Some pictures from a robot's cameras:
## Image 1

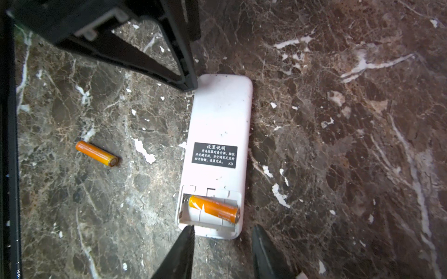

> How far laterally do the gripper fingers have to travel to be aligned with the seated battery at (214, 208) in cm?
0.4 cm to the left
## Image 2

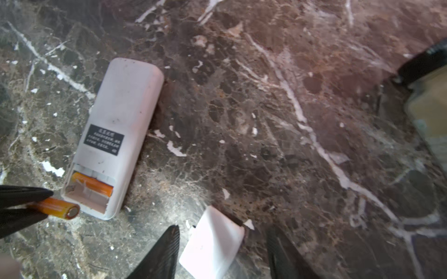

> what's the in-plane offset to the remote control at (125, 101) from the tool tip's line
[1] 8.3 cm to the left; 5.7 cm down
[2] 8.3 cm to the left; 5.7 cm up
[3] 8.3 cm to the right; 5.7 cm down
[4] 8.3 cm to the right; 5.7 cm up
2
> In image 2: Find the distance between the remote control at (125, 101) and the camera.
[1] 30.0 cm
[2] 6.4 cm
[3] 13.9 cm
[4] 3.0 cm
3
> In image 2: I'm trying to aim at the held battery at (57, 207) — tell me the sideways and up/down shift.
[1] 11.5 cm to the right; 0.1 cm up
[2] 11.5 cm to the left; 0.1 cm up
2
